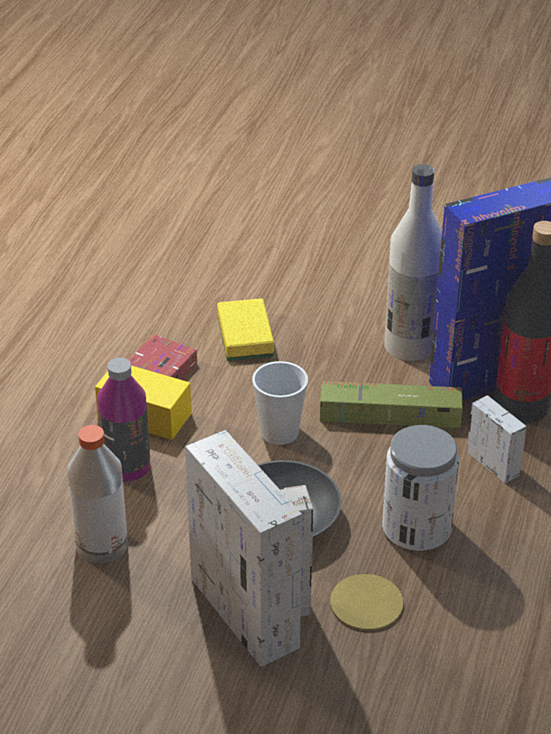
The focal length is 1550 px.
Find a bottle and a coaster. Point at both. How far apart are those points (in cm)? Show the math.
Bottle: pixel (97, 499), depth ≈ 186.5 cm
Coaster: pixel (366, 602), depth ≈ 188.2 cm
Gap in the image plane ≈ 34.9 cm
Depth gap = 188.2 - 186.5 = 1.7 cm
Straight-line distance = √(gap in the image plane² + depth gap²) = √(34.9² + 1.7²) = 34.9 cm
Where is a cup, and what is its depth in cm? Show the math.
Pixel: (280, 400)
Opposite edges: (280, 361), (280, 444)
Size in the image = 444 - 361 = 83 px
Actual size ≈ 11.3 cm
Depth = focal length × actual size / size in the image = 1550 × 11.3 / 83 = 211.0 cm
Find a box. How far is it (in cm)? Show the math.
Pixel: (245, 546)
Opposite edges: (241, 448), (251, 654)
Size in the image = √((251 - 241)² + (654 - 448)²) = 206 px
Actual size ≈ 25.1 cm
Depth = focal length × actual size / size in the image = 1550 × 25.1 / 206 = 188.9 cm
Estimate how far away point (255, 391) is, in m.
2.062
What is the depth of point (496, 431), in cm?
201.8
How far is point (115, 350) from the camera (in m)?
2.263
